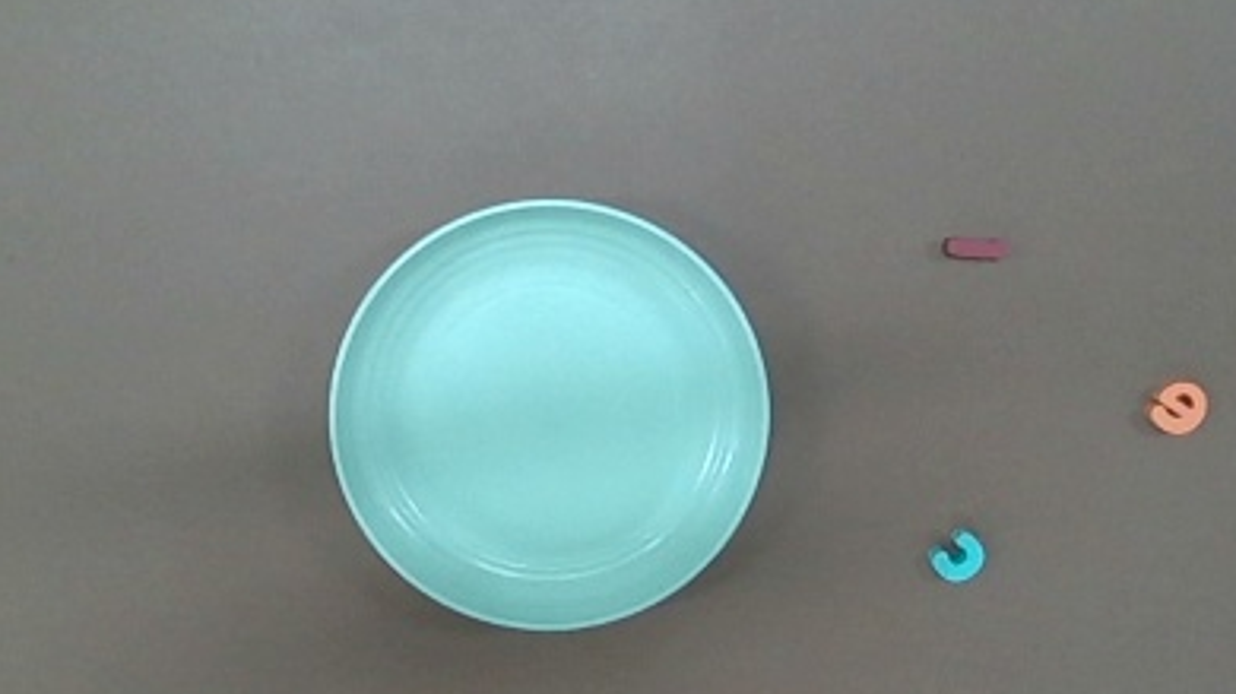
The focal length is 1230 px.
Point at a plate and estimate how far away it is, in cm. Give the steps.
Location: (549, 410)
Opposite edges: (331, 415), (768, 415)
Size in pixels = 768 - 331 = 437 px
True size ≈ 19.8 cm
Depth = focal length × true size / size in pixels = 1230 × 19.8 / 437 = 55.7 cm
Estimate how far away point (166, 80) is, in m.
0.536
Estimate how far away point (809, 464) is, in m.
0.589
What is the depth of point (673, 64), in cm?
54.4
